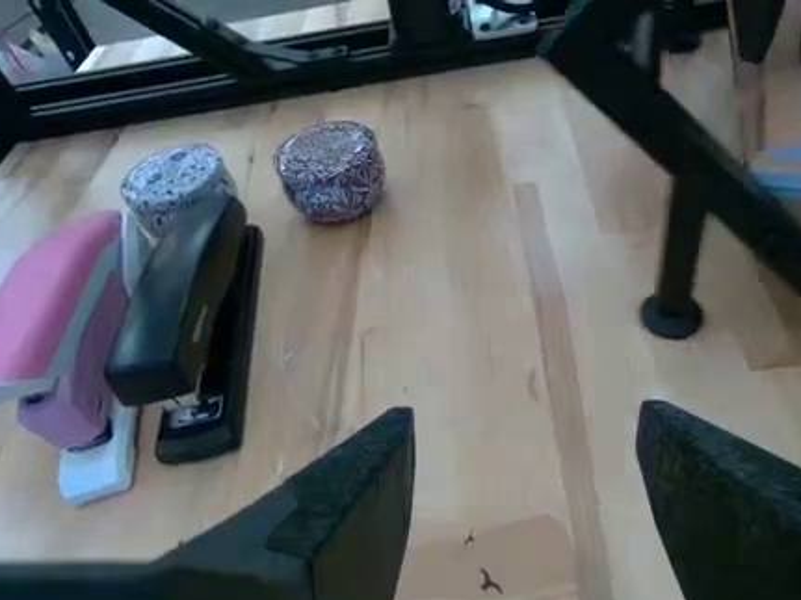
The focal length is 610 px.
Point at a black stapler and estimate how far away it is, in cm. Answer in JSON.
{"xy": [181, 355], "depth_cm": 24.0}
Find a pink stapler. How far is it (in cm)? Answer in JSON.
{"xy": [32, 361], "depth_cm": 22.4}
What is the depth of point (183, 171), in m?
0.359
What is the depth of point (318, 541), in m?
0.061
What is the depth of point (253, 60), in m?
0.474
